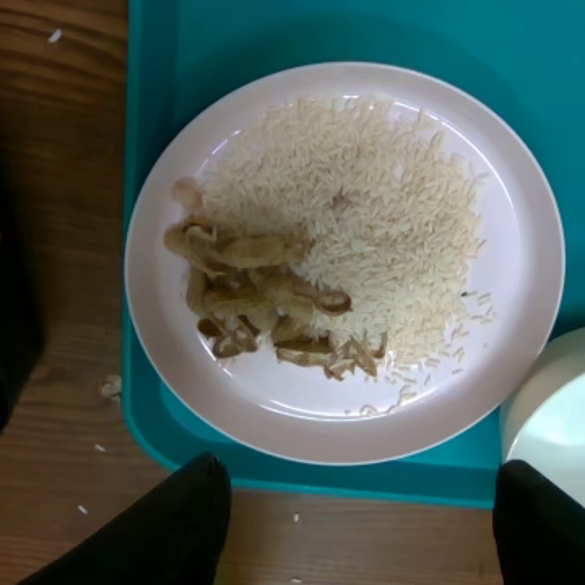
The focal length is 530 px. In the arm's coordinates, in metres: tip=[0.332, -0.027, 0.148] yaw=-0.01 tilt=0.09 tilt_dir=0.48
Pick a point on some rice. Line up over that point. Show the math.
Rice: at (335, 171)
Where the gripper would land: (335, 246)
Error right in the picture: about 0.001 m
Error up in the picture: about 0.029 m
Picture right, in the arm's axes = (cos(yaw), sin(yaw)) = (cos(-0.01), sin(-0.01)) = (1.000, -0.010)
Picture up, in the arm's axes = (-sin(yaw), cos(yaw)) = (0.010, 1.000)
Move = error right * picture right + error up * picture up = 0.001 * (1.000, -0.010) + 0.029 * (0.010, 1.000) = (0.001, 0.029) m
Target = tip + move = (0.332, -0.027) + (0.001, 0.029) = (0.333, 0.002) m
Distance to move = sqrt(0.001^2 + 0.029^2) = 0.029 m
Lined up to begin with (within 0.02 m)? 0.029 >= 0.02, so no
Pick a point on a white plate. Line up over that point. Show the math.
White plate: at (288, 411)
Where the gripper would land: (335, 246)
Error right in the picture: about -0.024 m
Error up in the picture: about -0.091 m
Picture right, in the arm's axes = (cos(yaw), sin(yaw)) = (cos(-0.01), sin(-0.01)) = (1.000, -0.010)
Picture up, in the arm's axes = (-sin(yaw), cos(yaw)) = (0.010, 1.000)
Move = error right * picture right + error up * picture up = -0.024 * (1.000, -0.010) + (-0.091) * (0.010, 1.000) = (-0.025, -0.091) m
Target = tip + move = (0.332, -0.027) + (-0.025, -0.091) = (0.307, -0.118) m
Distance to move = sqrt((-0.025)^2 + (-0.091)^2) = 0.094 m
Lined up to begin with (within 0.02 m)? 0.094 >= 0.02, so no
